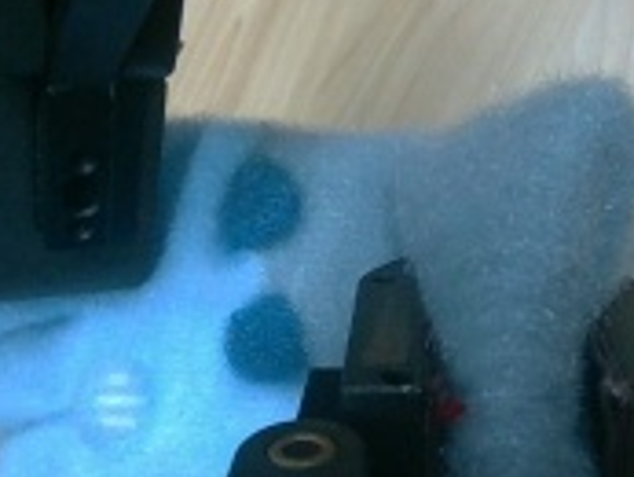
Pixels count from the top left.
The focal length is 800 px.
<question>depth from camera for pixel (448, 75)
Give it in cm. Round it.</question>
<answer>30 centimetres</answer>
<question>Of pixel (492, 199) and the blue fuzzy sock near (196, 317), is the latter farther from the camera? Write 1 for yes and 0 for no.</question>
<answer>1</answer>
<question>How far away does pixel (1, 420) sit from the point where this was shot? Give it in cm. Round it.</question>
<answer>14 centimetres</answer>
<question>Can you see whether pixel (588, 310) or pixel (86, 284) is farther from the camera?</question>
<answer>pixel (86, 284)</answer>
<question>checking depth order, pixel (192, 460) or pixel (511, 328) nearer the camera?</question>
<answer>pixel (511, 328)</answer>
